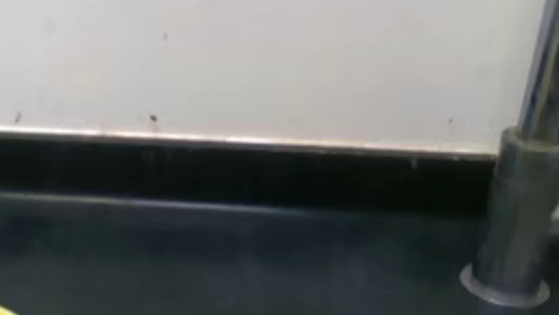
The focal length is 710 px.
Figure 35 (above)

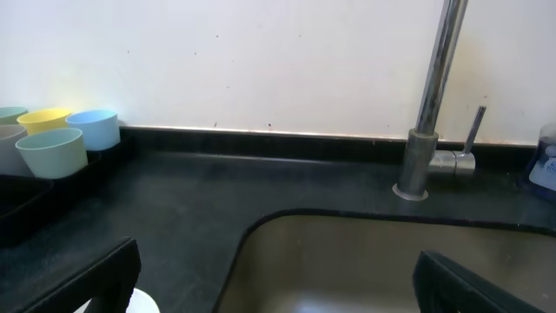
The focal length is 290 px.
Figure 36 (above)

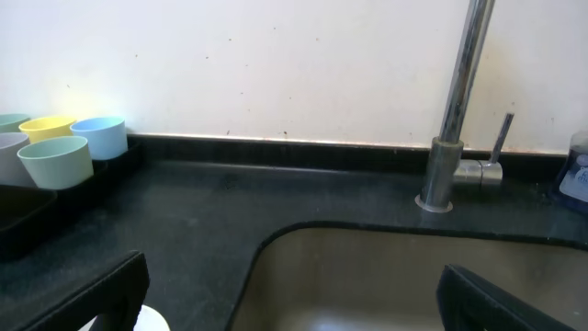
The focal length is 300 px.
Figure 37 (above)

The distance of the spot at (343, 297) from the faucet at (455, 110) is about 25.5 cm.
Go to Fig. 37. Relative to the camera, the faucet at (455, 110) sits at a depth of 36.2 cm.
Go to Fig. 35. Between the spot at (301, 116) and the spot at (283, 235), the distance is 8.6 cm.
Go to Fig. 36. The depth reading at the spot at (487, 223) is 35.7 cm.
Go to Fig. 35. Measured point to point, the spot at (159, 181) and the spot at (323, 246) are 12.4 cm apart.
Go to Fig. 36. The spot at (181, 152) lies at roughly 53.3 cm from the camera.
